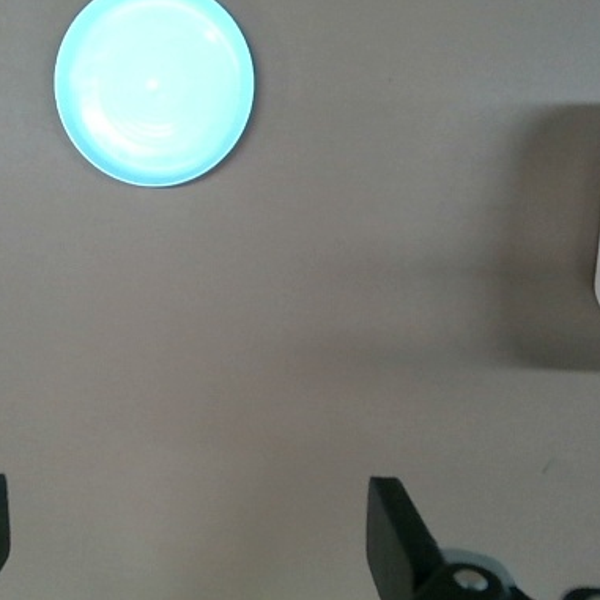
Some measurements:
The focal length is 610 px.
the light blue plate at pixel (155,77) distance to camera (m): 0.57
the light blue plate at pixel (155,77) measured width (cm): 18
